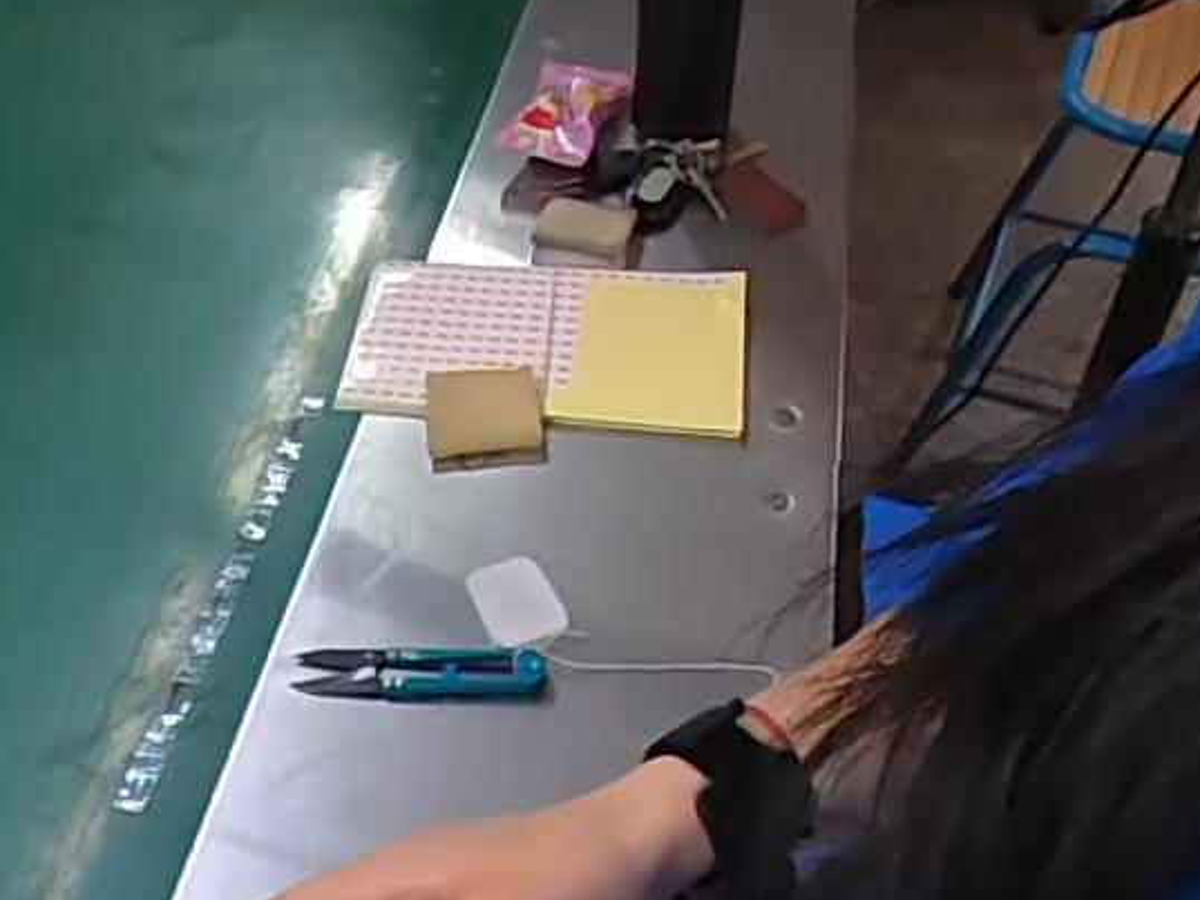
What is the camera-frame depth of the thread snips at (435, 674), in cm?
54.4
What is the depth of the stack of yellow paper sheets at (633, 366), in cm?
68.1
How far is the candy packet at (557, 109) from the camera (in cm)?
82.6
